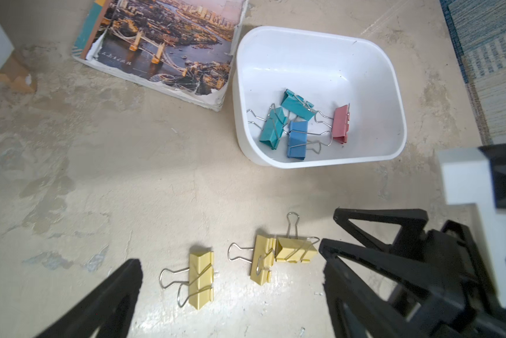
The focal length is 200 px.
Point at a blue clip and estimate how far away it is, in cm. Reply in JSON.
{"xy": [293, 102], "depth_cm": 28.4}
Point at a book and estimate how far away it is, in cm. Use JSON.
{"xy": [159, 37], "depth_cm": 24.6}
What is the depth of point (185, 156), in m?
0.248
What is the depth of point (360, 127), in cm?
33.2
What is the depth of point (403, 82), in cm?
38.8
